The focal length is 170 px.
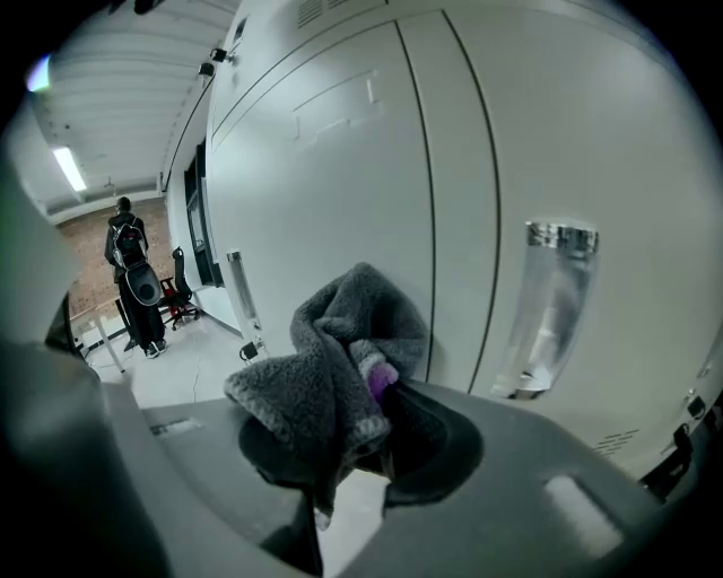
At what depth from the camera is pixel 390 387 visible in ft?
0.266

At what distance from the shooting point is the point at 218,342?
1.405m

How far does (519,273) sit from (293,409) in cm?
10.7

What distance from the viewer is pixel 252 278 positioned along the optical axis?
0.171 m

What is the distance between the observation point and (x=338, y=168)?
0.275 feet

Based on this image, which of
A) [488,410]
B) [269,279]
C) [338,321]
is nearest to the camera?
[488,410]

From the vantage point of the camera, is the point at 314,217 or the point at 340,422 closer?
the point at 340,422

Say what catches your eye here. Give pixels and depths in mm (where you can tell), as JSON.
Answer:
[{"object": "clear door handle", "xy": [551, 305]}, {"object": "grey fleecy cloth", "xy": [338, 361], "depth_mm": 74}]

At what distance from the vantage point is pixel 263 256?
14.7cm

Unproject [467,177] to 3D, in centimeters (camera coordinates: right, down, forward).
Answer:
(4.4, -4.6, 5.7)

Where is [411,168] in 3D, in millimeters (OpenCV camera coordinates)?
(23, -55, 68)

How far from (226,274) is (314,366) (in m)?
0.232

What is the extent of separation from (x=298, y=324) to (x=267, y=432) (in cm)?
5.5

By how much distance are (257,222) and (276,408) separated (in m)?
0.150

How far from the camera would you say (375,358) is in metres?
0.078

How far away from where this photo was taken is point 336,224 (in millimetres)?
96

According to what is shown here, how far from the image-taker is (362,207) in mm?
86
